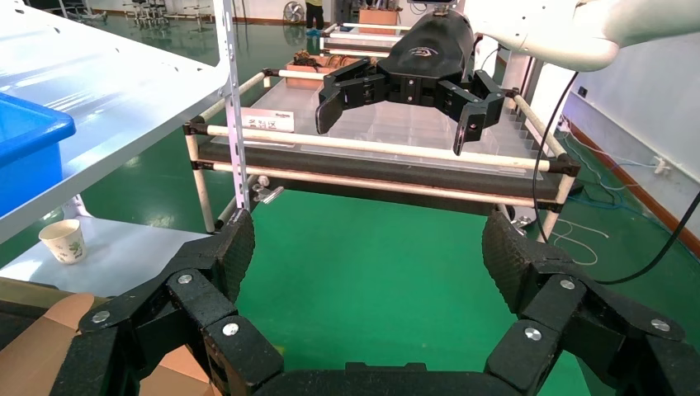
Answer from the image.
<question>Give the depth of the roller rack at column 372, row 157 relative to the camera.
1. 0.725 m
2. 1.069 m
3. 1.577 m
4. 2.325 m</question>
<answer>2.</answer>
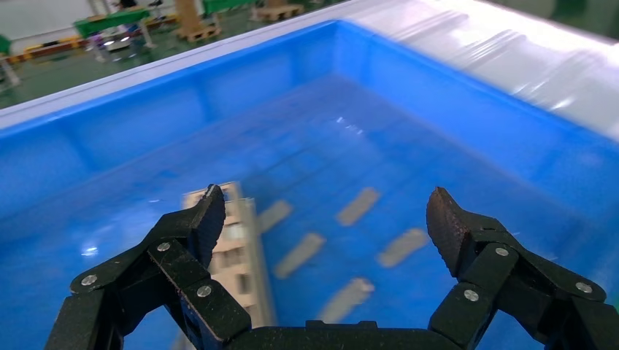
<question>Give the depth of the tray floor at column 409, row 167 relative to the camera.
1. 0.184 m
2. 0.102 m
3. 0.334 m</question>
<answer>3.</answer>
